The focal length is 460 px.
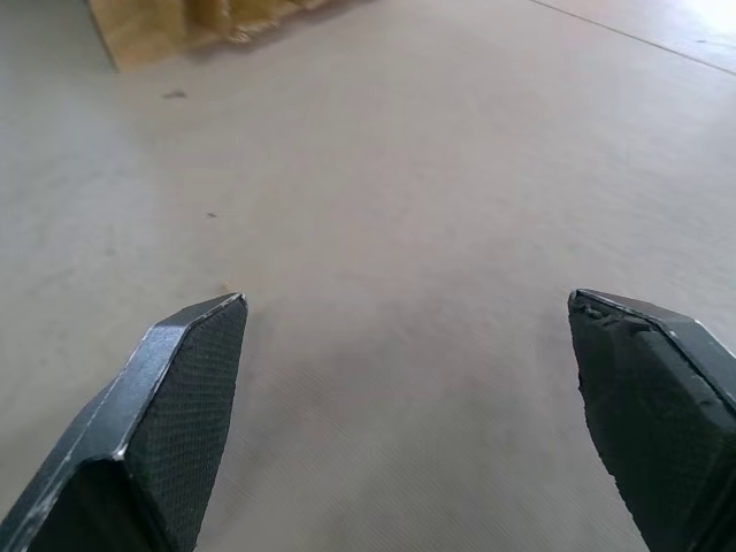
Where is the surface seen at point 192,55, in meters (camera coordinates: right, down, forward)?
(-0.078, -0.100, 0.207)

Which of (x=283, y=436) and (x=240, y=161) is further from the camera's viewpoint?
(x=240, y=161)

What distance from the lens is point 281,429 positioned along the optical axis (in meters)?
0.099

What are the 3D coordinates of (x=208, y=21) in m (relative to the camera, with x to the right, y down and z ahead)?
(-0.065, -0.107, 0.191)

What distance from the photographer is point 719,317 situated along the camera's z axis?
0.390 feet

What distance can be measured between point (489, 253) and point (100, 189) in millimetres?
129

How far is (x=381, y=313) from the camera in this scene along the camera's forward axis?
0.121m

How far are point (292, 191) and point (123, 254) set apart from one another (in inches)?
2.19

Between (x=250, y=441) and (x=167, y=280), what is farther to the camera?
(x=167, y=280)

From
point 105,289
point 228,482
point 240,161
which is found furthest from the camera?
point 240,161

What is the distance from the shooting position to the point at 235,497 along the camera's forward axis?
3.53 inches

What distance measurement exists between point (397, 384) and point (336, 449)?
0.020 metres

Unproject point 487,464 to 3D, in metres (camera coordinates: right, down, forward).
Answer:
(0.026, 0.039, 0.093)

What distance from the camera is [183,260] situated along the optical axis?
13.2 cm

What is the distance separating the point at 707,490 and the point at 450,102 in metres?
0.162

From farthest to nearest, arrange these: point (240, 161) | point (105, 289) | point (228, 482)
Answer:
point (240, 161)
point (105, 289)
point (228, 482)

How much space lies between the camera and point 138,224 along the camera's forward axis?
5.56 inches

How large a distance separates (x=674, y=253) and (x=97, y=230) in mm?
177

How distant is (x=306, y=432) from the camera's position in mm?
99

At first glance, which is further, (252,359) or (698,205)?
(698,205)

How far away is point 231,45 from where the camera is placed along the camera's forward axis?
0.212 metres

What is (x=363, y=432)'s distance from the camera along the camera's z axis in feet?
0.324

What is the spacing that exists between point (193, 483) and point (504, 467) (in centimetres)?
6.0
